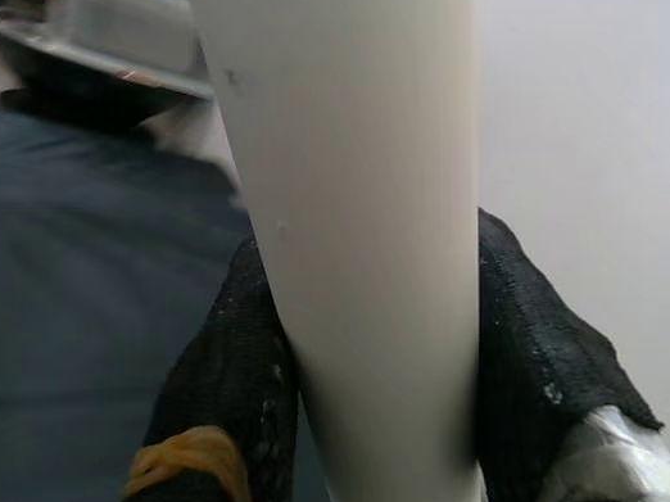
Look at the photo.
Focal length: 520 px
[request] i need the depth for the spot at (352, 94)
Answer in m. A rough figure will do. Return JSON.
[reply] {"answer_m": 0.05}
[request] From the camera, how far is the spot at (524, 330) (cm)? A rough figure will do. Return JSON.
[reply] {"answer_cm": 6}
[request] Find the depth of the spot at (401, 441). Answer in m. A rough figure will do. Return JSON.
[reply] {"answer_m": 0.07}
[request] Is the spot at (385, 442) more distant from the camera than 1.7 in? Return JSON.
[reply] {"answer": true}
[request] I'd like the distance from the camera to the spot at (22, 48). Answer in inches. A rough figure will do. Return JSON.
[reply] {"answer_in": 33}
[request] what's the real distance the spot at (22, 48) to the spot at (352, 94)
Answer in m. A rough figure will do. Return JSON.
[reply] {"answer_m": 0.98}
